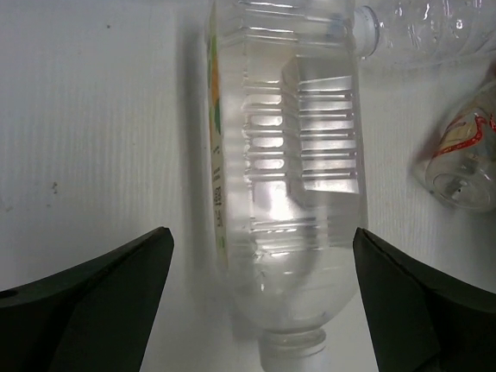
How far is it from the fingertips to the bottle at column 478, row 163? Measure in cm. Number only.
17.6
